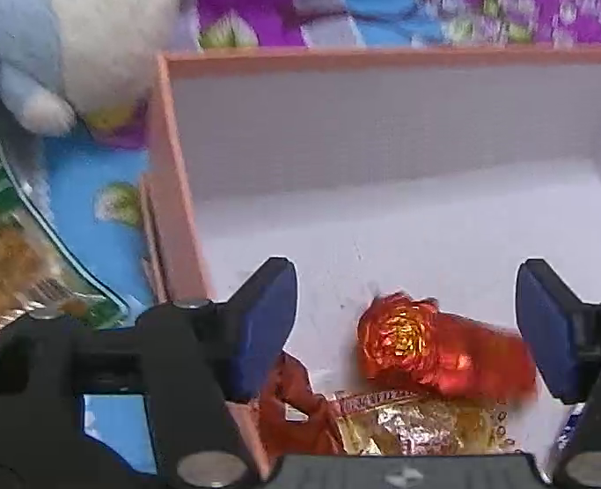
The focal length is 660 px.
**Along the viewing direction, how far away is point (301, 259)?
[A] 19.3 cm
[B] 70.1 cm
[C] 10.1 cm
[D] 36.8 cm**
[D]

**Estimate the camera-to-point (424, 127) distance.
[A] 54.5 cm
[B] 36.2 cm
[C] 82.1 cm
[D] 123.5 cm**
[B]

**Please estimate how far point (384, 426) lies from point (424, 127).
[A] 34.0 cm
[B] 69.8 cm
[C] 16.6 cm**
[C]

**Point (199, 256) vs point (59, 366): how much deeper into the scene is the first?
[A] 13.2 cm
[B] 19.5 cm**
[A]

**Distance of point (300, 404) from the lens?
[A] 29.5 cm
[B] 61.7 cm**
[A]

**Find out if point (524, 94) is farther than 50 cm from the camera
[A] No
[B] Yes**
[A]

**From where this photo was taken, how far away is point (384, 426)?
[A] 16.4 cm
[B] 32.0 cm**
[B]

